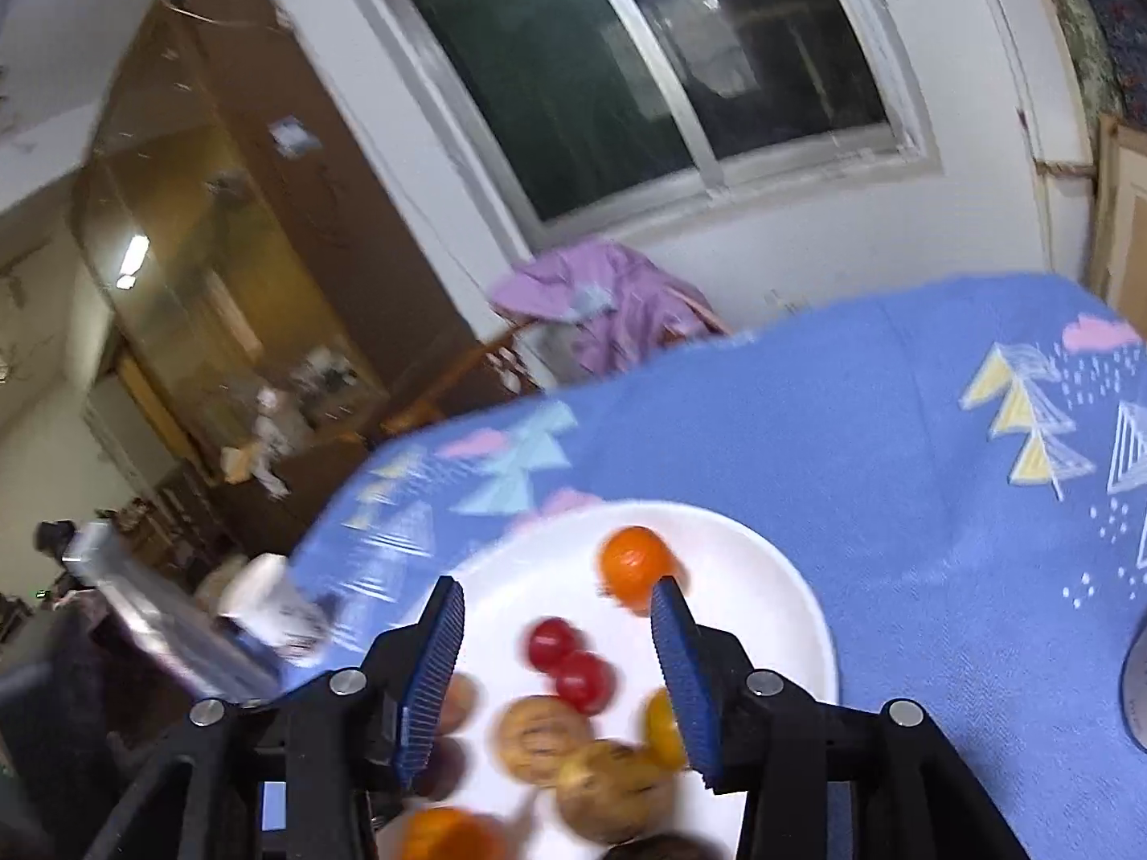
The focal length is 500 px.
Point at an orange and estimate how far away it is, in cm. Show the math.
Position in the image: (638, 559)
Opposite edges: (613, 596), (657, 535)
Apparent span = √((657 − 613)² + (596 − 535)²) = 75 px
True span ≈ 3.8 cm
Distance = focal length × true span / apparent span = 500 × 3.8 / 75 = 25.3 cm
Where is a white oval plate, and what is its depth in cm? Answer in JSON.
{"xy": [723, 555], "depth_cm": 23.9}
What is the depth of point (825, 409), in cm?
31.3
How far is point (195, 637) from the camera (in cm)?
29.9
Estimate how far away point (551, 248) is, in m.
1.365
